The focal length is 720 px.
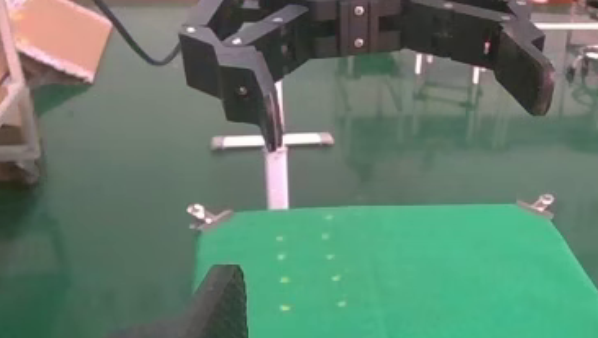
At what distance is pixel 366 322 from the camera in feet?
3.379

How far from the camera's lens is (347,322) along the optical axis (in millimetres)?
1036

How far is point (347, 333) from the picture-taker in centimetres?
101.0

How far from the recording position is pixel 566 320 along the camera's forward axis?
38.43 inches

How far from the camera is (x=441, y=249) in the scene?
117.7cm

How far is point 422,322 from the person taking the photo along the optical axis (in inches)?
39.93

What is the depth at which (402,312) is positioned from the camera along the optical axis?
103.6cm
